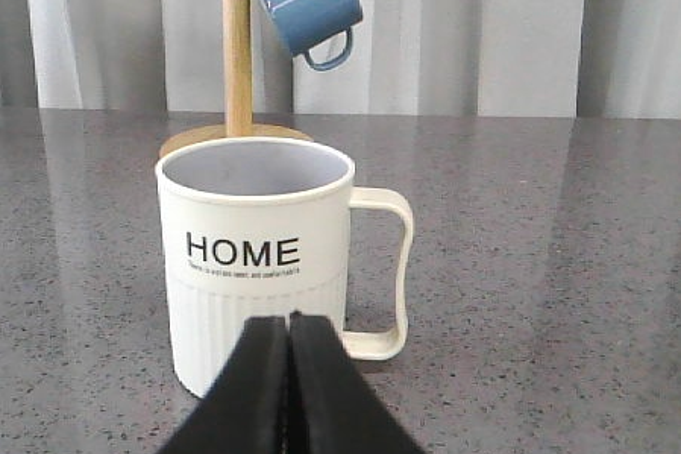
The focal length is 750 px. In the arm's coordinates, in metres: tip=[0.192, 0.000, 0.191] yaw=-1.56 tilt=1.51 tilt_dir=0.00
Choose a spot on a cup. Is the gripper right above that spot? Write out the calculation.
Cup: pixel (255, 275)
Spot straight below the gripper: below the picture
Gap right in the picture ≈ -0.013 m
Gap up in the picture ≈ 0.154 m
Picture right, in the arm's axes = (cos(yaw), sin(yaw)) = (cos(-1.56), sin(-1.56)) = (0.011, -1.000)
Picture up, in the arm's axes = (-sin(yaw), cos(yaw)) = (1.000, 0.011)
Move = gap right × picture right + gap up × picture up = -0.013 × (0.011, -1.000) + 0.154 × (1.000, 0.011) = (0.154, 0.015) m
New position = tip + move = (0.192, 0.000) + (0.154, 0.015) = (0.346, 0.015) m
Distance to move = √(0.154² + 0.015²) = 0.155 m
Lined up (within 0.02 m)? 0.155 ≥ 0.02, so no
